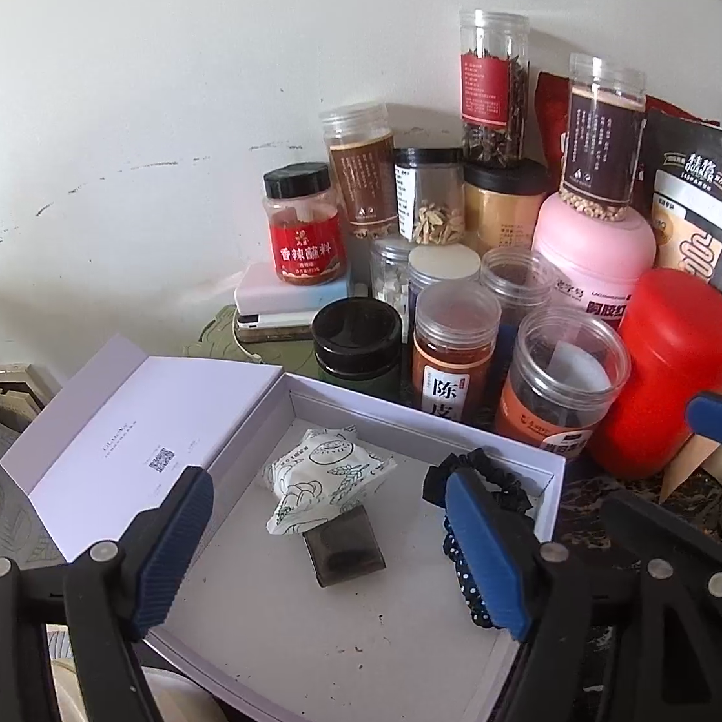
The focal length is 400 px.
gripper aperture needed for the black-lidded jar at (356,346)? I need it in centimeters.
7.4
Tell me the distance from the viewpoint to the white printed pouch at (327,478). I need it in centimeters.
26.0
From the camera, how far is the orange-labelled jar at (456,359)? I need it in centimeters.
28.6
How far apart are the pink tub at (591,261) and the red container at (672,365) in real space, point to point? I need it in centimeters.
10.8
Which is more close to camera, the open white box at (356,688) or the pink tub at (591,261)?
open white box
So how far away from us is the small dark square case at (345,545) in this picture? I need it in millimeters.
261
